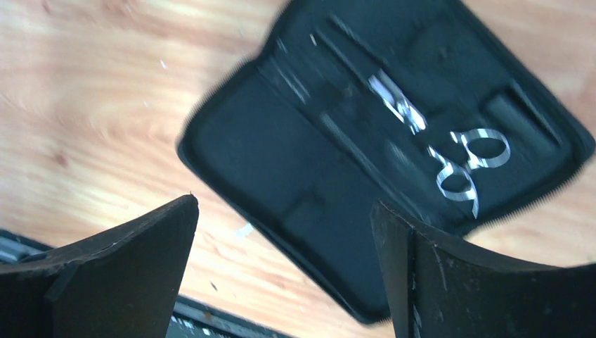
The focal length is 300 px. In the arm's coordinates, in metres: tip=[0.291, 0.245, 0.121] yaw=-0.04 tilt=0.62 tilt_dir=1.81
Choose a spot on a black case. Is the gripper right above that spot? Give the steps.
Black case: pixel (299, 144)
Going straight down, the gripper lands at: (312, 157)
Gap right in the picture ≈ -0.011 m
Gap up in the picture ≈ 0.010 m
Picture right, in the arm's axes = (cos(yaw), sin(yaw)) = (cos(-0.04), sin(-0.04)) = (0.999, -0.040)
Picture up, in the arm's axes = (-sin(yaw), cos(yaw)) = (0.040, 0.999)
Move = gap right × picture right + gap up × picture up = -0.011 × (0.999, -0.040) + 0.010 × (0.040, 0.999) = (-0.011, 0.010) m
Goal = tip + move = (0.291, 0.245) + (-0.011, 0.010) = (0.280, 0.255) m
Length of the move = √((-0.011)² + 0.010²) = 0.015 m
Lined up (within 0.02 m)? 0.015 < 0.02, so yes
